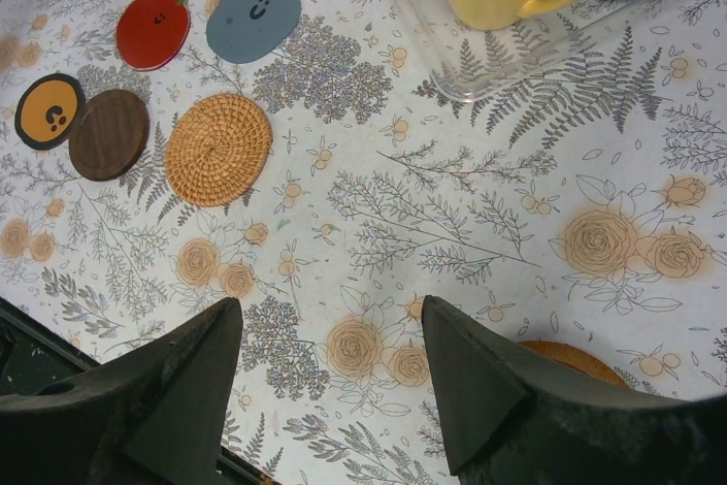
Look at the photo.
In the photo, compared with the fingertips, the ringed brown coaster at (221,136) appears higher.
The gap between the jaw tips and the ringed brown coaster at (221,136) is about 26.7 centimeters.
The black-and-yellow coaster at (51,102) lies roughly 44.7 centimeters from the fingertips.
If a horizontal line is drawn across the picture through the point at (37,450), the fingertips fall above it.
